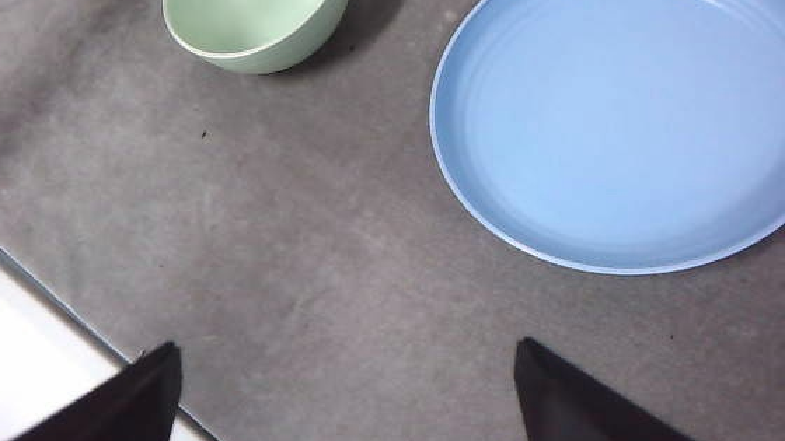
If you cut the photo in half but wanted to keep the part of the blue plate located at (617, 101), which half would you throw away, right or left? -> left
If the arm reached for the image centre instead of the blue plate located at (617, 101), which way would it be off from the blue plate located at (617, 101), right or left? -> left
